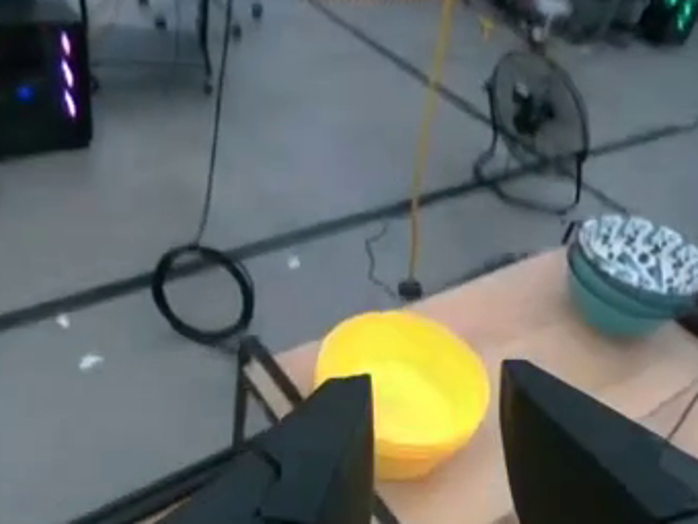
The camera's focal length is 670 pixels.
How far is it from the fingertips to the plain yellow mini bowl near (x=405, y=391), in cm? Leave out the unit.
38.2
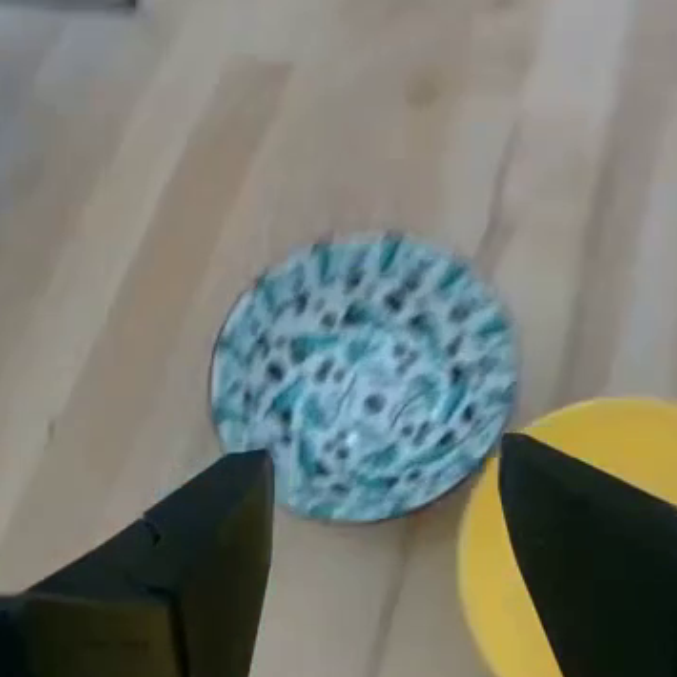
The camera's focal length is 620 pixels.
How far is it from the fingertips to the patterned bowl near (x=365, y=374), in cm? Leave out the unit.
18.2
